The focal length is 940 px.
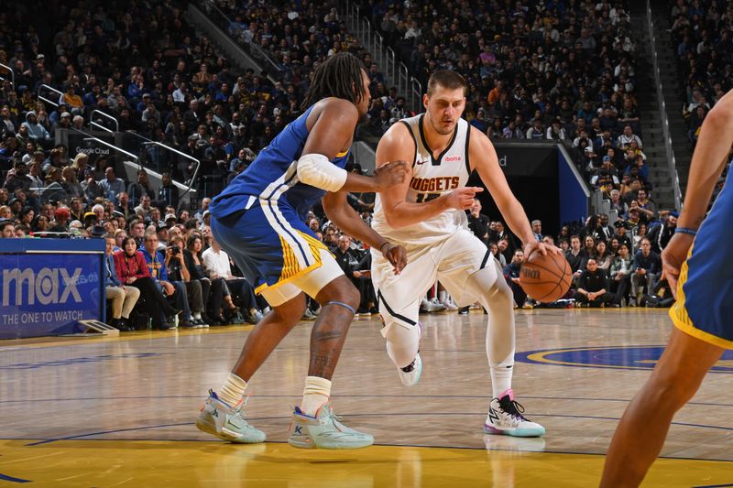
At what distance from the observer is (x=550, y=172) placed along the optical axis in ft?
75.2

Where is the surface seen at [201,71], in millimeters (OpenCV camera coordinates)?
(-4038, -4206, 23000)

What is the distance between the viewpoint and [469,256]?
500 centimetres

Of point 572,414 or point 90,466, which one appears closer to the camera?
point 90,466

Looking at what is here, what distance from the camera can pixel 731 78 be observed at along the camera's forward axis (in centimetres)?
2423

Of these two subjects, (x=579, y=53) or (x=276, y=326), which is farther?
(x=579, y=53)

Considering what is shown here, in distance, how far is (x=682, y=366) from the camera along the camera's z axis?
252 centimetres

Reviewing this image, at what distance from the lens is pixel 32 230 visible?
12.9 metres

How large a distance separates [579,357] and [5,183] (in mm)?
9641

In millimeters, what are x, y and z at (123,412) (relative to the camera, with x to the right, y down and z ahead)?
(-1369, 949, 5301)

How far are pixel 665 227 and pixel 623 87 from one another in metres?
8.27

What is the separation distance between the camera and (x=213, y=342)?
10359 millimetres

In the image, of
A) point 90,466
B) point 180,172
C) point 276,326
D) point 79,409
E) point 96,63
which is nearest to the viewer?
point 90,466

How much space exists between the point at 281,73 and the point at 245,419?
66.7 feet

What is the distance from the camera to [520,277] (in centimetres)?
503

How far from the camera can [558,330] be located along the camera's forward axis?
38.4ft

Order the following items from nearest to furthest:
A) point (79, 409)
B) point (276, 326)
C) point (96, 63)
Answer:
point (276, 326), point (79, 409), point (96, 63)

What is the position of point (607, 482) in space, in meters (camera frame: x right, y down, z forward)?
(0.66, 0.65, 2.58)

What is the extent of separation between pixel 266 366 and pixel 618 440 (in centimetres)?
529

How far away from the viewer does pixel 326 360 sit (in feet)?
13.9

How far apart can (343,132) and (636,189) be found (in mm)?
16837

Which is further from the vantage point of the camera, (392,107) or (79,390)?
(392,107)

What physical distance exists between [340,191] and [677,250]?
2.10 meters
